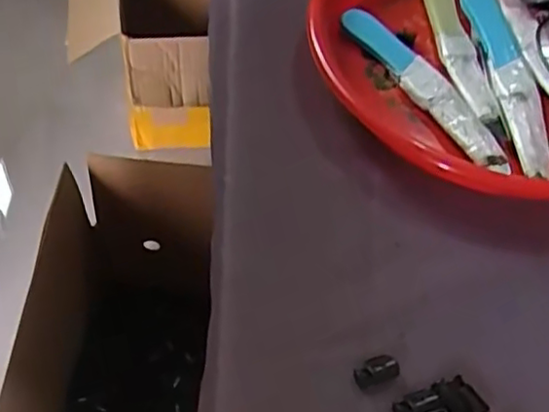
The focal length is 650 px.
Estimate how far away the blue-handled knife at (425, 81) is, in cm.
41.1
